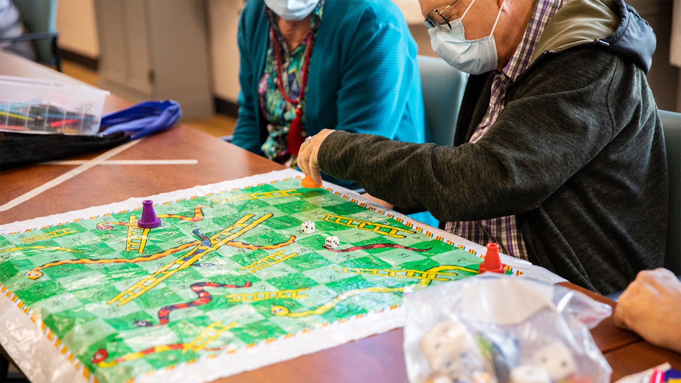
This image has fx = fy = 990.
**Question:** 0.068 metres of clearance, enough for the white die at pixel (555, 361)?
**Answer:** Yes.

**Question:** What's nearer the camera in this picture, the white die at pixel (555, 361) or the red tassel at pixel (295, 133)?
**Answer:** The white die is nearer the lens.

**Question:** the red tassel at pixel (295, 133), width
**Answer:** I'd estimate 0.03 metres.

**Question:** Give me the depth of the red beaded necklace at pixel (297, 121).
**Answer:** Its depth is about 2.29 metres.

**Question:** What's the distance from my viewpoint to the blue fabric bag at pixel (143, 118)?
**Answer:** 2.31 metres from the camera.

